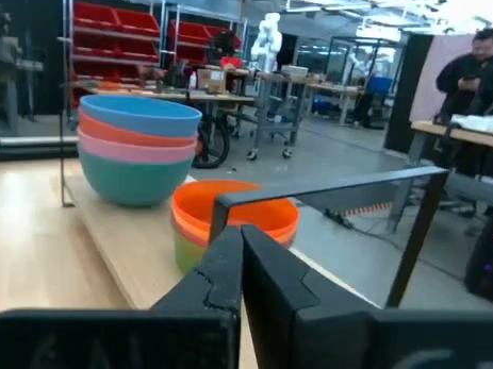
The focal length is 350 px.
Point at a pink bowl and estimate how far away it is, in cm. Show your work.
Pixel: (118, 151)
Opposite edges: (80, 143), (194, 154)
Apparent size = √((194 - 80)² + (154 - 143)²) = 115 px
Real size ≈ 13.4 cm
Distance from the camera = focal length · real size / apparent size = 350 · 13.4 / 115 = 40.8 cm
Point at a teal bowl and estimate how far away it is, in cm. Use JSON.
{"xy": [134, 184], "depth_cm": 39.6}
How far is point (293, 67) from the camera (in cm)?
369.5
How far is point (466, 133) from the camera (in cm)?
199.7
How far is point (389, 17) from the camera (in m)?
4.83
